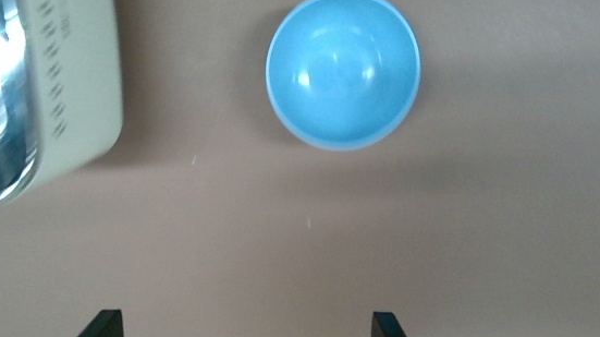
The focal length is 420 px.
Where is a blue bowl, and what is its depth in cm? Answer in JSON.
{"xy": [343, 57], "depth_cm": 40.5}
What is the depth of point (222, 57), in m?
0.419
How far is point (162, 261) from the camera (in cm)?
47.0
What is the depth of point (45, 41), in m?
0.272
